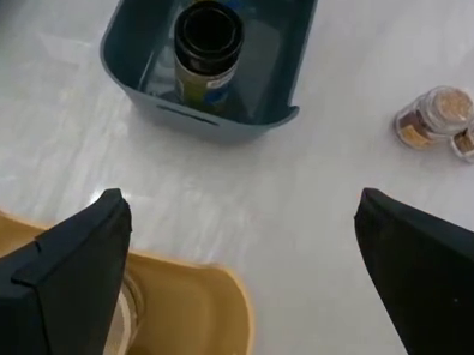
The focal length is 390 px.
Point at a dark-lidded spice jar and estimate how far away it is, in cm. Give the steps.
Location: (209, 24)
Opposite edges: (177, 56), (238, 56)
Apparent size = 238 - 177 = 61 px
Physical size ≈ 3.9 cm
Depth = focal length · physical size / apparent size = 390 · 3.9 / 61 = 24.9 cm
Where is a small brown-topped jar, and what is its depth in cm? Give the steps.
Location: (433, 119)
Opposite edges: (420, 96), (447, 138)
Apparent size = √((447 - 420)² + (138 - 96)²) = 50 px
Physical size ≈ 4.1 cm
Depth = focal length · physical size / apparent size = 390 · 4.1 / 50 = 32.0 cm
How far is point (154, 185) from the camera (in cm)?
31.8
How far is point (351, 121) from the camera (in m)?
0.350
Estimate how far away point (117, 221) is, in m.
0.091
